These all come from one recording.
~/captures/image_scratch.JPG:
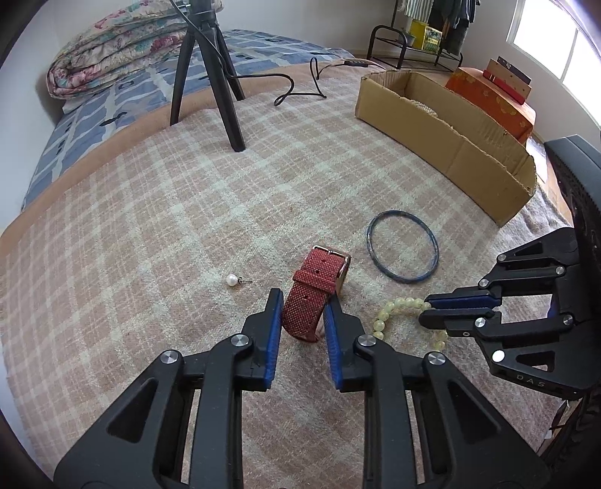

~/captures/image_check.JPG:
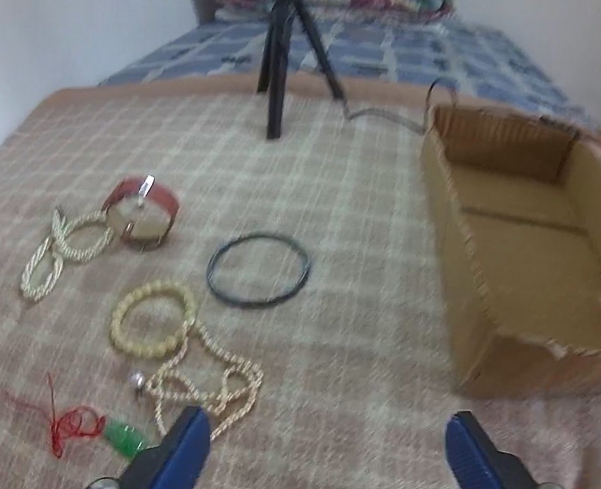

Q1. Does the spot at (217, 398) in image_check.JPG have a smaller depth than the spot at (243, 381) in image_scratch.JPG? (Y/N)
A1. N

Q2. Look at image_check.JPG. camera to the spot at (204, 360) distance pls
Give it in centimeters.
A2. ~22 cm

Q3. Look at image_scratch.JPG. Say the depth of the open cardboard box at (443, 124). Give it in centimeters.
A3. ~19 cm

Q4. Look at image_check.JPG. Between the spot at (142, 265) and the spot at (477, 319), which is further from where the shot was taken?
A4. The spot at (142, 265)

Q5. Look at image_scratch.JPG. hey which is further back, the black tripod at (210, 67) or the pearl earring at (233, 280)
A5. The black tripod

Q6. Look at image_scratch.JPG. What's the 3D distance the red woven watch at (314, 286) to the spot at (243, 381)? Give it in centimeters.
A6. ~6 cm

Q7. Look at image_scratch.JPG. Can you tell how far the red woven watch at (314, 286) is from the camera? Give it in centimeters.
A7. ~11 cm

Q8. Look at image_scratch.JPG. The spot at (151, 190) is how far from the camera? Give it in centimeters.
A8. ~20 cm

